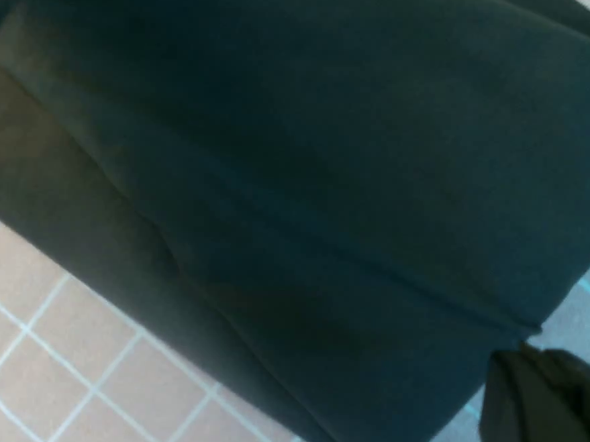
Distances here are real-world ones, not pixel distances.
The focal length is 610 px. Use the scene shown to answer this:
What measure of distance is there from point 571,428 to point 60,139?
268 millimetres

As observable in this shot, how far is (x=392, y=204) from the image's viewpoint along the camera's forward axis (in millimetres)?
262

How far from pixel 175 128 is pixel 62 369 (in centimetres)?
14.0

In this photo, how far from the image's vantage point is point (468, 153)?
0.837 feet

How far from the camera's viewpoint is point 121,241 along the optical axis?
0.288 metres

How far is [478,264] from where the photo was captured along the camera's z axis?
253 millimetres

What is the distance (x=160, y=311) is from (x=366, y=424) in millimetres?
109

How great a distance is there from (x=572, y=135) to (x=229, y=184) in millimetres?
146

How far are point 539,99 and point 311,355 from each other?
145mm

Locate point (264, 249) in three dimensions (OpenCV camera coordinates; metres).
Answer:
(-0.014, 0.013, 0.272)

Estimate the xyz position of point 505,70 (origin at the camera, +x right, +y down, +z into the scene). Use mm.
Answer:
(87, -62, 253)

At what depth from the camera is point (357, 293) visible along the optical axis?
264mm

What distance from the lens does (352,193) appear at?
267 millimetres

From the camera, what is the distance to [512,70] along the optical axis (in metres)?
0.252

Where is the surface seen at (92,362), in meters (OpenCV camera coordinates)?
(-0.104, 0.073, 0.314)

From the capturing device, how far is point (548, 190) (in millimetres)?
247

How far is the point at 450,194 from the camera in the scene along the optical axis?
256 millimetres

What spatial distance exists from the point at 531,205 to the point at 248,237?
0.121 m
